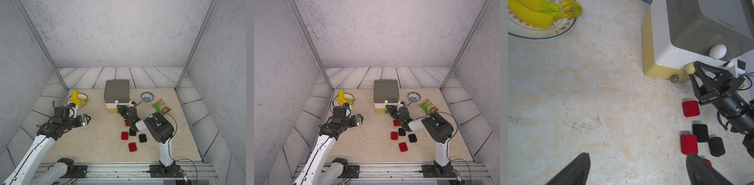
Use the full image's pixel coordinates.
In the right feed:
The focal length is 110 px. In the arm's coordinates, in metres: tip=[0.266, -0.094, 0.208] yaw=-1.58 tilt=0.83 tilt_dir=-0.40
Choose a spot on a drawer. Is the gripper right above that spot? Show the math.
Drawer: pixel (708, 20)
Spot straight below the gripper: (605, 138)
Error right in the image: about 0.122 m
Error up in the image: about 0.182 m
Image right, in the arm's axes = (cos(yaw), sin(yaw)) = (cos(-1.58), sin(-1.58)) = (-0.009, -1.000)
Image up, in the arm's axes = (-sin(yaw), cos(yaw)) = (1.000, -0.009)
Move = error right * image right + error up * image up = 0.122 * (-0.009, -1.000) + 0.182 * (1.000, -0.009) = (0.181, -0.124) m
Target = tip + move = (0.266, -0.094) + (0.181, -0.124) = (0.447, -0.218) m
Distance to move = sqrt(0.181^2 + (-0.124)^2) = 0.219 m
Lined up (within 0.02 m)? 0.219 >= 0.02, so no
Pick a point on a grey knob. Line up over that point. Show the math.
Grey knob: pixel (674, 78)
Spot straight below the gripper: (605, 138)
Error right in the image: about 0.202 m
Error up in the image: about 0.169 m
Image right, in the arm's axes = (cos(yaw), sin(yaw)) = (cos(-1.58), sin(-1.58)) = (-0.009, -1.000)
Image up, in the arm's axes = (-sin(yaw), cos(yaw)) = (1.000, -0.009)
Move = error right * image right + error up * image up = 0.202 * (-0.009, -1.000) + 0.169 * (1.000, -0.009) = (0.167, -0.204) m
Target = tip + move = (0.266, -0.094) + (0.167, -0.204) = (0.433, -0.298) m
Distance to move = sqrt(0.167^2 + (-0.204)^2) = 0.264 m
Already lined up (within 0.02 m)? 0.264 >= 0.02, so no
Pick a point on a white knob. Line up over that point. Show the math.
White knob: pixel (718, 51)
Spot straight below the gripper: (605, 138)
Error right in the image: about 0.191 m
Error up in the image: about 0.168 m
Image right, in the arm's axes = (cos(yaw), sin(yaw)) = (cos(-1.58), sin(-1.58)) = (-0.009, -1.000)
Image up, in the arm's axes = (-sin(yaw), cos(yaw)) = (1.000, -0.009)
Move = error right * image right + error up * image up = 0.191 * (-0.009, -1.000) + 0.168 * (1.000, -0.009) = (0.166, -0.193) m
Target = tip + move = (0.266, -0.094) + (0.166, -0.193) = (0.432, -0.287) m
Distance to move = sqrt(0.166^2 + (-0.193)^2) = 0.255 m
Already lined up (within 0.02 m)? 0.255 >= 0.02, so no
